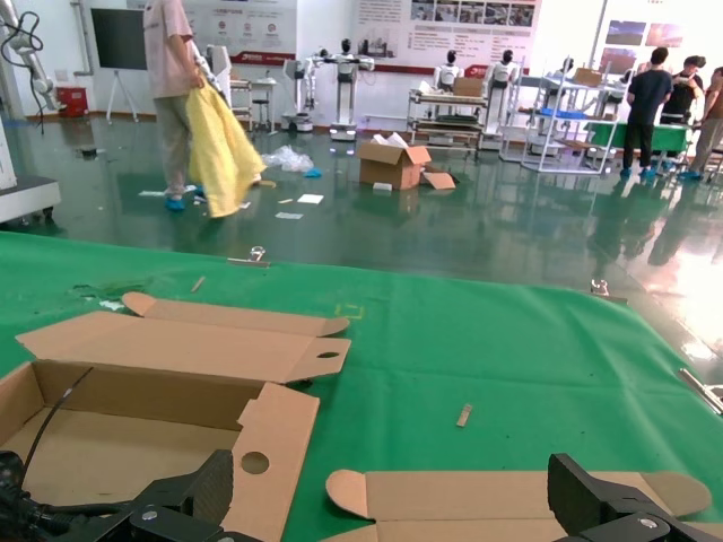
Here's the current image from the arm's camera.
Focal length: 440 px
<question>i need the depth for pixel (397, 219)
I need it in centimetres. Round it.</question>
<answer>343 cm</answer>
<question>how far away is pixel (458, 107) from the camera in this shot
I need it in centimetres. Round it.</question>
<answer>527 cm</answer>
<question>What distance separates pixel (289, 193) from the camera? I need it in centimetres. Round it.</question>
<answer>387 cm</answer>
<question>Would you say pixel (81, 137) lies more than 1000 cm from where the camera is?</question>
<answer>nope</answer>
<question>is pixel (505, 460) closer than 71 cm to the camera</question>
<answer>yep</answer>
